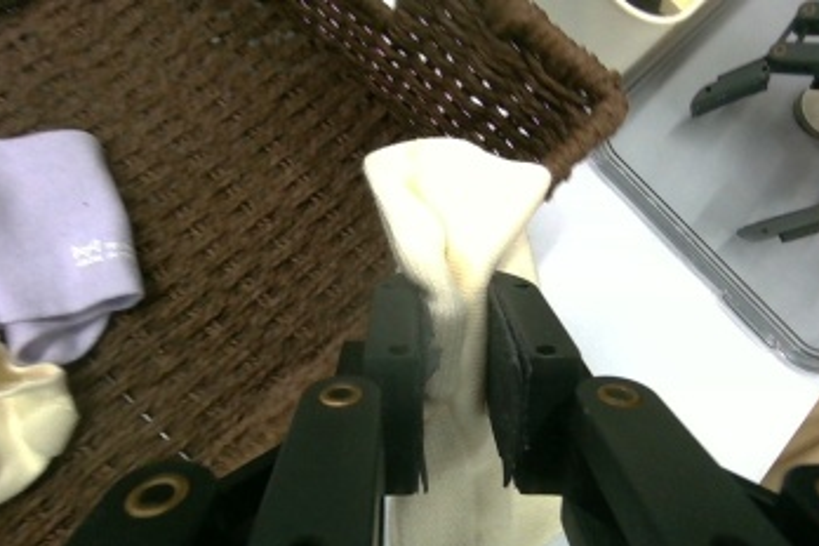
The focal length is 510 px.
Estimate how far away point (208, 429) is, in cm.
22.3
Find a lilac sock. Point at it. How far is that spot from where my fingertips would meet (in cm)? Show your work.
Where the fingertips would meet: at (446, 316), depth: about 11.4 cm
Lilac sock: at (43, 236), depth: about 21.2 cm
Ahead = object depth - fingertip depth = 21.2 - 11.4 = 9.8 cm
Right of the fingertips: about -16.0 cm
Down from the fingertips: about -2.7 cm
Straight-line distance = sqrt(ahead^2 + right^2 + down^2) = sqrt(9.8^2 + (-16.0)^2 + (-2.7)^2) = 19.0 cm
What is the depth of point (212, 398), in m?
0.23
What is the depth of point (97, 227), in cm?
21.8
